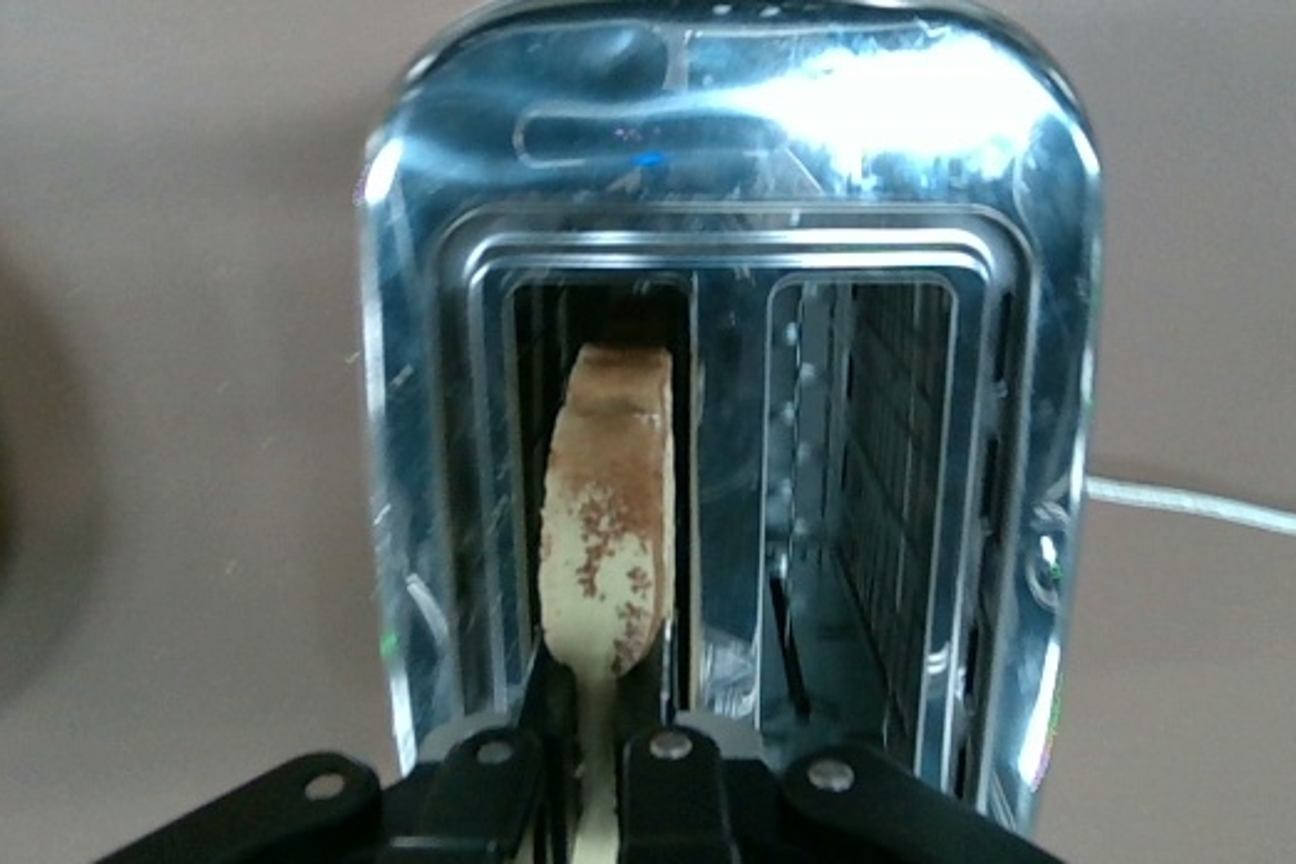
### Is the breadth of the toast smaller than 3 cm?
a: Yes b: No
a: Yes

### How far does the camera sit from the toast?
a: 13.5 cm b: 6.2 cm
a: 13.5 cm

